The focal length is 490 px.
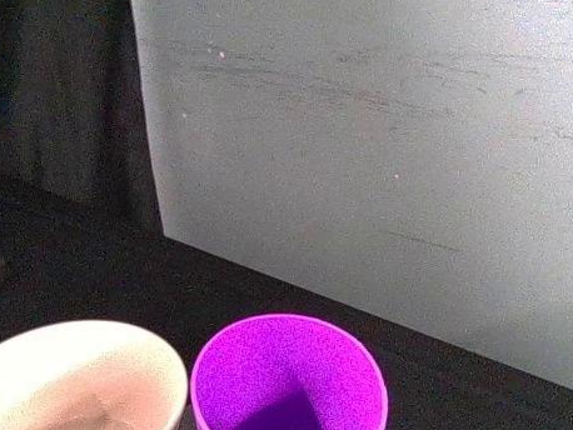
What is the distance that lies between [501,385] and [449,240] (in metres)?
0.359

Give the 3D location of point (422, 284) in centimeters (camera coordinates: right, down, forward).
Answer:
(21.1, 10.9, 78.5)

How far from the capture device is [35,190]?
0.718m

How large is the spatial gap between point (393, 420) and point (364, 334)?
9.7 centimetres

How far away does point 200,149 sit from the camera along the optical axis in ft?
3.023

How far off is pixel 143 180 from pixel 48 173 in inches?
7.11

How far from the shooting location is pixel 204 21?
0.828m

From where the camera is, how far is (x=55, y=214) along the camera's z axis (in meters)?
0.648

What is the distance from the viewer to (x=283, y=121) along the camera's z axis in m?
0.812

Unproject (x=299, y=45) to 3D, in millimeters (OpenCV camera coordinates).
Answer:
(18, -254, 756)

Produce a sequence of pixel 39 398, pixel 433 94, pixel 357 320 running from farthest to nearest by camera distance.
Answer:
pixel 433 94 → pixel 357 320 → pixel 39 398

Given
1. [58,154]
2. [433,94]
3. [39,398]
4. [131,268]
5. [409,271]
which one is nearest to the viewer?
[39,398]

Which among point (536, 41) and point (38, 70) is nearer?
point (536, 41)

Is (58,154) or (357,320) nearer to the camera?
(357,320)

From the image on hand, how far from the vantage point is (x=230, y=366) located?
15.0cm

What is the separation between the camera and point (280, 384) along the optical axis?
15.9 centimetres

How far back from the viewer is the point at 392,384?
1.293ft

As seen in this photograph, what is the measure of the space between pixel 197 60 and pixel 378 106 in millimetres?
336

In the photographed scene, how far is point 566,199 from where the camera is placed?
0.645 meters

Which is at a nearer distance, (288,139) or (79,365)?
(79,365)

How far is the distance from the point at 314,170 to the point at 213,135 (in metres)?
0.209

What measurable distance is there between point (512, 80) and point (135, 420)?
575 mm

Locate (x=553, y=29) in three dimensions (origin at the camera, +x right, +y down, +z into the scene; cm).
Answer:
(30.2, -21.0, 59.4)
